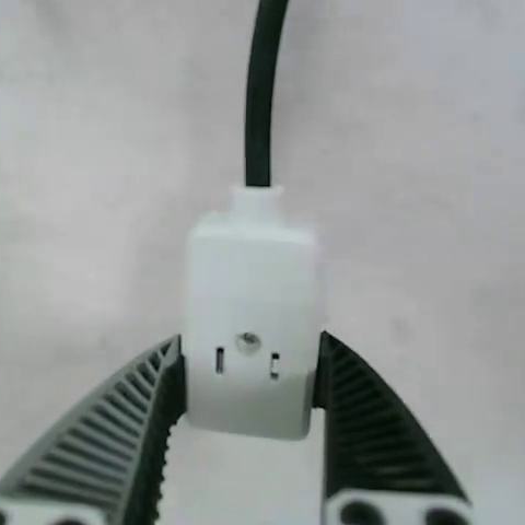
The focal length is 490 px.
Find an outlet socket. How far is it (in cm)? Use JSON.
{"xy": [251, 316], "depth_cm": 10.4}
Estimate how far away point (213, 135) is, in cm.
12.4
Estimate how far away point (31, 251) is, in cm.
13.8
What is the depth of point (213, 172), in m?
0.128
